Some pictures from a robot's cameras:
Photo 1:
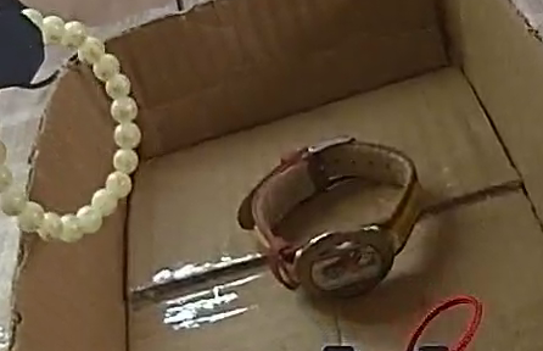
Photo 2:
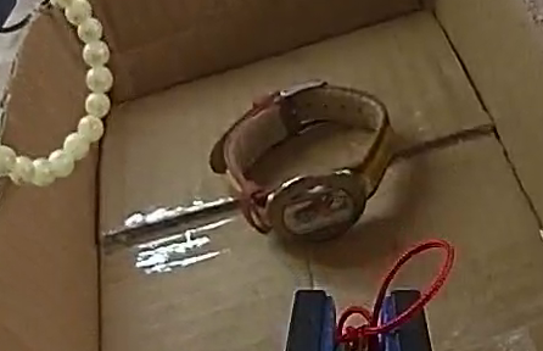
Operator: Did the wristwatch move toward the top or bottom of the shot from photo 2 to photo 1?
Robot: bottom
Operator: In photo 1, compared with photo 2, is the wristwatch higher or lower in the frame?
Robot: lower
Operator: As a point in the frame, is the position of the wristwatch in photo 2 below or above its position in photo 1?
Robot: above
